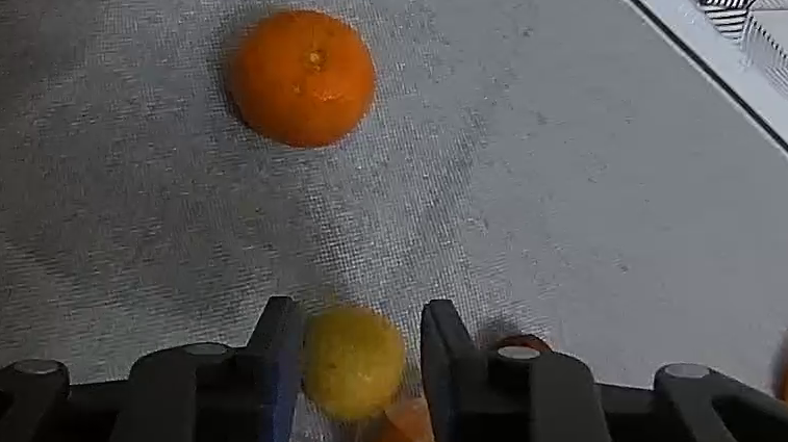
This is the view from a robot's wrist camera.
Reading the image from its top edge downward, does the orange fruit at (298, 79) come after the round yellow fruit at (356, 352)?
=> no
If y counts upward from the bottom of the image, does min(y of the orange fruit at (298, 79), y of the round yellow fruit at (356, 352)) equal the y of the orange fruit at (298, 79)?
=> no
